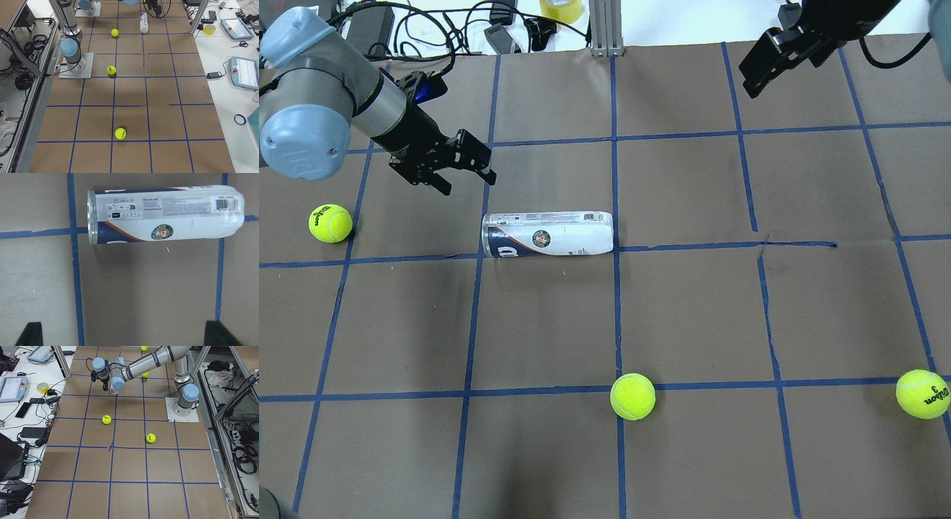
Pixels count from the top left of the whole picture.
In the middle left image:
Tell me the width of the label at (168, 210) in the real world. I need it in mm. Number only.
21

